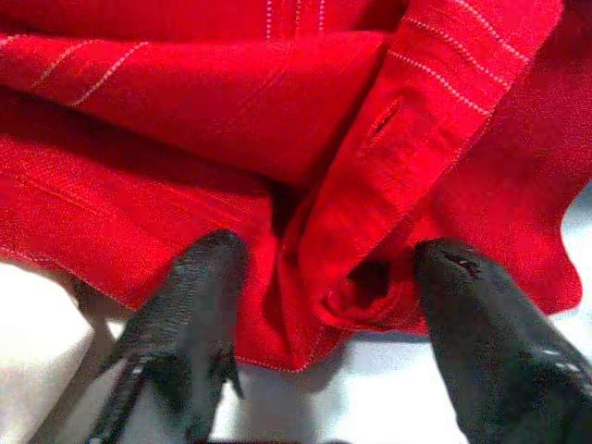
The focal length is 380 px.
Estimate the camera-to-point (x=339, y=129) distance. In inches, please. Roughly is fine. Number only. 4
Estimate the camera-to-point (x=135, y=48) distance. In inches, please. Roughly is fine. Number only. 3
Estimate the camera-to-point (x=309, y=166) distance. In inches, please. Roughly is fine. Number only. 4
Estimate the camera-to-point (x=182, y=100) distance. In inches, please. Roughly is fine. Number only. 3
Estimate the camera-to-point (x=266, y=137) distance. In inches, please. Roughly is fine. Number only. 4
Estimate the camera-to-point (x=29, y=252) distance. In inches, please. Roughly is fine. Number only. 4
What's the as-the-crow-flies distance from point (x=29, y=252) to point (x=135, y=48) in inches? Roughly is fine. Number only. 2
